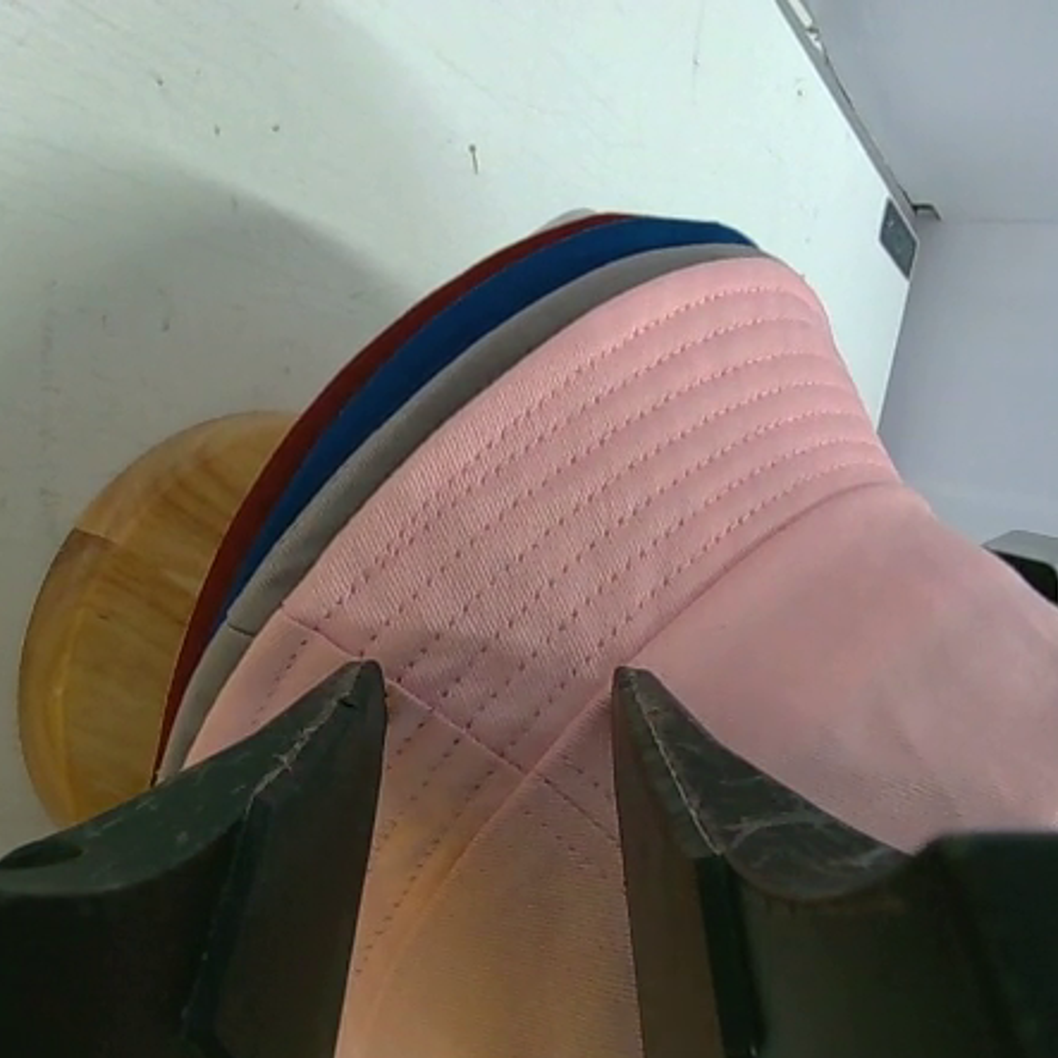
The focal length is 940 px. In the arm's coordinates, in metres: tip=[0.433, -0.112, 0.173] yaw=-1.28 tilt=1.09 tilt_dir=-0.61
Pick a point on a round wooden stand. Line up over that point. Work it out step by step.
Round wooden stand: pixel (118, 622)
Spot straight below the gripper: (468, 680)
Offset right in the picture ≈ 0.019 m, after correcting for the viewing angle (in raw pixels, the point is left of the landing spot)
Offset up in the picture ≈ -0.021 m, after correcting for the viewing angle (in raw pixels, the point is above the landing spot)
Picture right, in the arm's axes = (cos(yaw), sin(yaw)) = (cos(-1.28), sin(-1.28)) = (0.287, -0.958)
Picture up, in the arm's axes = (-sin(yaw), cos(yaw)) = (0.958, 0.287)
Move = offset right * picture right + offset up * picture up = 0.019 * (0.287, -0.958) + (-0.021) * (0.958, 0.287) = (-0.015, -0.024) m
New position = tip + move = (0.433, -0.112) + (-0.015, -0.024) = (0.418, -0.136) m
Length of the move = sqrt((-0.015)^2 + (-0.024)^2) = 0.028 m
Already lined up (within 0.02 m)? 0.028 >= 0.02, so no
